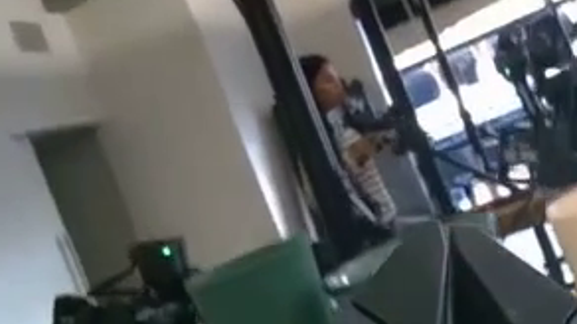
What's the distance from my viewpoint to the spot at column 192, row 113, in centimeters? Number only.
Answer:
408.9
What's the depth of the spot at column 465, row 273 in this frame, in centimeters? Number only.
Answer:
8.6
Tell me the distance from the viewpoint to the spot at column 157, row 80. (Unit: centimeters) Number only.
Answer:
418.0
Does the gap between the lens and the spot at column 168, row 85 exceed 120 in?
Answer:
Yes.
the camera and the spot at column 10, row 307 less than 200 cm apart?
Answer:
No.
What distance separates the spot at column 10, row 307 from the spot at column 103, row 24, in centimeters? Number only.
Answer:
179.1
